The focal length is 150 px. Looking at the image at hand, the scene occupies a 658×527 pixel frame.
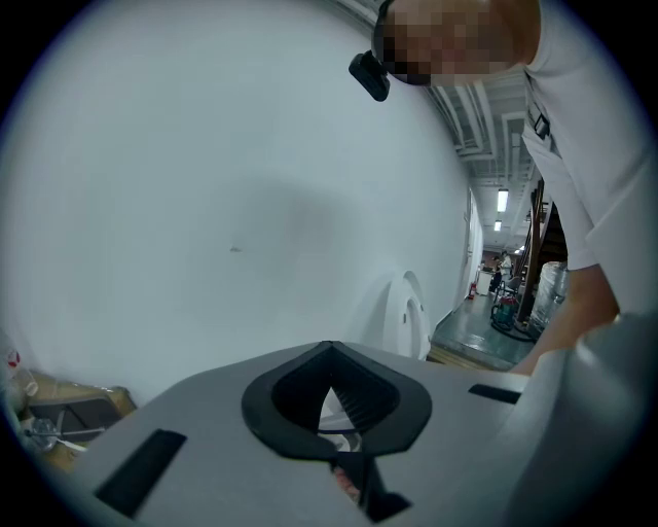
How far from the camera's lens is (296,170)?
38.3 centimetres

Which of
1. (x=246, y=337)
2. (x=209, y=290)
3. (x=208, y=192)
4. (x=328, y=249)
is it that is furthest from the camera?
(x=328, y=249)

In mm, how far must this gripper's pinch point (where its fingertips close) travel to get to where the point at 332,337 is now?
500

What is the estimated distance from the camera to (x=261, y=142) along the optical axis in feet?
1.03

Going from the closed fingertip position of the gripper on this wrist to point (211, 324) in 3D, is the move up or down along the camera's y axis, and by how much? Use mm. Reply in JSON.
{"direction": "down", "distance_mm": 97}

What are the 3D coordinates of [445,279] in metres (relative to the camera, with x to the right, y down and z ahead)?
(1.206, 0.165, 1.388)

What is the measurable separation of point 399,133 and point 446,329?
2117mm

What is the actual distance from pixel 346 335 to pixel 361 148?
734 mm

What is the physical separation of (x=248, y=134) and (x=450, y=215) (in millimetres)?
1672

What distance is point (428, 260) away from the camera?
39.05 inches

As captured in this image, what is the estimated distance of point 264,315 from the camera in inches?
15.53

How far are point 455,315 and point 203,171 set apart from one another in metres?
3.06

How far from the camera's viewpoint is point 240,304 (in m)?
0.35

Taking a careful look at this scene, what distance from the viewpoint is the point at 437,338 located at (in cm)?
145.2

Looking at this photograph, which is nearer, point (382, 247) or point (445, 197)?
point (382, 247)

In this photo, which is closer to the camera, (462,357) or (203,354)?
(203,354)

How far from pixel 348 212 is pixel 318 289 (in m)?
0.28

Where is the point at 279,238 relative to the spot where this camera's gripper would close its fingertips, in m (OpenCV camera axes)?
(-0.139, -0.119, 0.280)

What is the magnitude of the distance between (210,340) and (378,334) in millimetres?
729

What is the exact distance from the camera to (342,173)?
1.545ft

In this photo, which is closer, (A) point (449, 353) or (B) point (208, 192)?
(B) point (208, 192)

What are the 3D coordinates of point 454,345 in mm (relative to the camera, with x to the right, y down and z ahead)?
(1324, 864, 1262)

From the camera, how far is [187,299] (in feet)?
0.91

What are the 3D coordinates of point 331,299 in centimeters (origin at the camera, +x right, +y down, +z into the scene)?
(0.7, 12.2, 52.4)

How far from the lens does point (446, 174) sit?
43.22 inches

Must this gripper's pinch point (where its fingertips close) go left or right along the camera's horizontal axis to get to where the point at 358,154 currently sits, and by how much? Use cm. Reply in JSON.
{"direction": "right", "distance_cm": 9.8}

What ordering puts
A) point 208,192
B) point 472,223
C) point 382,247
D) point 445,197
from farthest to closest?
point 472,223 → point 445,197 → point 382,247 → point 208,192
